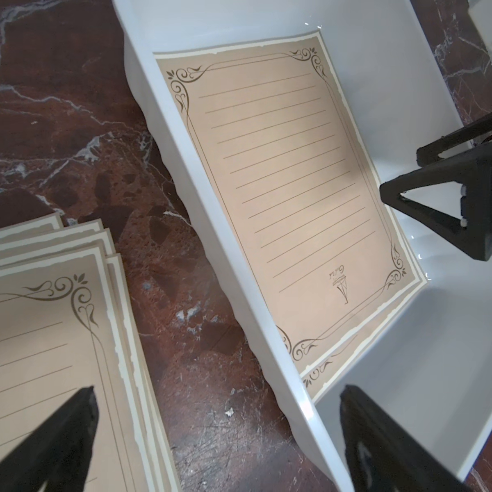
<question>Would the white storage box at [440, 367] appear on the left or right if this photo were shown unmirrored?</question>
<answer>right</answer>
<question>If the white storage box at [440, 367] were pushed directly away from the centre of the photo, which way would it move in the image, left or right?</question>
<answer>right</answer>
